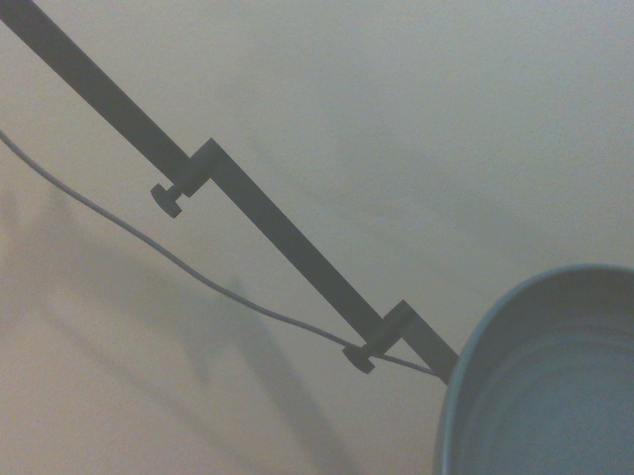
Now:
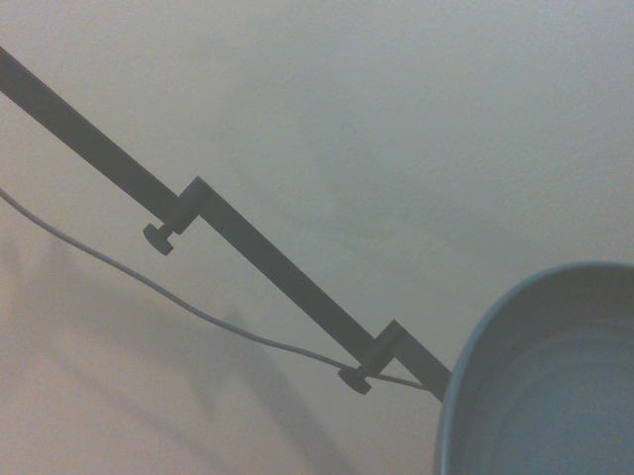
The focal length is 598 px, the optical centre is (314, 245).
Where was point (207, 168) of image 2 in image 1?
[219, 131]
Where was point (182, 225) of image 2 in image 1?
[192, 187]
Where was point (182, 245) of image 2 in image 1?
[191, 209]
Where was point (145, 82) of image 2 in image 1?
[161, 34]
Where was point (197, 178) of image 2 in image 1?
[210, 140]
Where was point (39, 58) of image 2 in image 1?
[52, 0]
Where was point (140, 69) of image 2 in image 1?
[157, 20]
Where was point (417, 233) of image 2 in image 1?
[429, 213]
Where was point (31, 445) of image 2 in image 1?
[21, 401]
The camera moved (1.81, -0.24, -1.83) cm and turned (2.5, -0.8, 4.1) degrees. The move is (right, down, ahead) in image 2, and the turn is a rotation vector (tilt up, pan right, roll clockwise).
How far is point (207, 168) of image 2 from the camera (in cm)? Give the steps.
In image 1: (219, 131)
Lens distortion: small
Without the rotation = (219, 131) rotated by (-2.5, 0.8, -4.1) degrees = (221, 165)
Parallax in x = 221 - 207 = 14 px
Pixels from centre = 221 - 314 = -93 px
Depth = (focal length * move right - pixels from centre * move ahead) / parallax = (598 * 1.81 - (-93) * (-1.83)) / 14 = (1082.38 - 170.19) / 14 = 912.19 / 14 = 65.2 cm
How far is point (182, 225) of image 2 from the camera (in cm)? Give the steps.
In image 1: (192, 187)
Lens distortion: small
Without the rotation = (192, 187) rotated by (-2.5, 0.8, -4.1) degrees = (198, 222)
Parallax in x = 198 - 182 = 16 px
Pixels from centre = 198 - 314 = -116 px
Depth = (focal length * move right - pixels from centre * move ahead) / parallax = (598 * 1.81 - (-116) * (-1.83)) / 16 = (1082.38 - 212.28) / 16 = 870.1 / 16 = 54.4 cm
